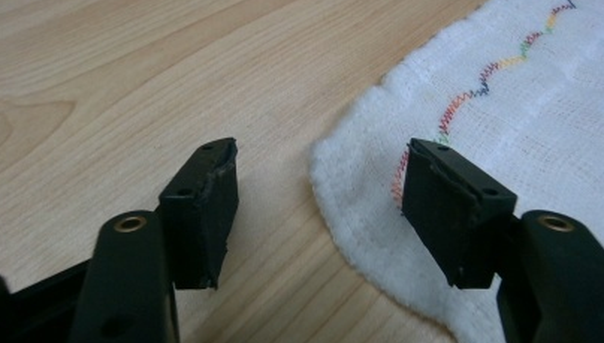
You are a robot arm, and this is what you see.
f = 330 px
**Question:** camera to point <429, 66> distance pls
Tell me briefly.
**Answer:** 0.145 metres.

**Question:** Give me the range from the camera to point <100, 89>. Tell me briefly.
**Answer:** Roughly 0.118 metres from the viewpoint.

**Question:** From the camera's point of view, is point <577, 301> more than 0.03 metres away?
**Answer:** yes

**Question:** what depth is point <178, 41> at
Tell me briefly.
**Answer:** 0.132 metres or so.

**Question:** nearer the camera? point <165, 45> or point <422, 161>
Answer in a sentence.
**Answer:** It's point <422, 161>.

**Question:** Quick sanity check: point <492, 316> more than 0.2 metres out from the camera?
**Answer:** no

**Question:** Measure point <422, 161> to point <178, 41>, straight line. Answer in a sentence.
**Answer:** The distance is about 0.107 metres.

